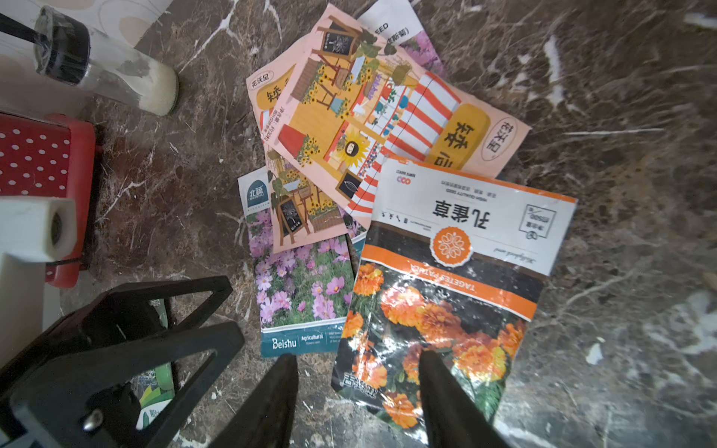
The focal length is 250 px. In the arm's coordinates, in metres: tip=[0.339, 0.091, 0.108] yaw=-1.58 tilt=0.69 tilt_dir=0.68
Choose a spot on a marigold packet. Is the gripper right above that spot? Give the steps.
Marigold packet: pixel (447, 310)
Where the gripper would land: (418, 308)
Error right in the image ≈ 0.018 m
Error up in the image ≈ 0.001 m
Image right, in the arm's axes = (cos(yaw), sin(yaw)) = (cos(-1.58), sin(-1.58)) = (-0.009, -1.000)
Image up, in the arm's axes = (-sin(yaw), cos(yaw)) = (1.000, -0.009)
Move = error right × image right + error up × image up = 0.018 × (-0.009, -1.000) + 0.001 × (1.000, -0.009) = (0.001, -0.018) m
Target = tip + move = (0.339, 0.091) + (0.001, -0.018) = (0.340, 0.073) m
Distance to move = √(0.001² + (-0.018)²) = 0.018 m
Lined up (within 0.02 m)? 0.018 < 0.02, so yes
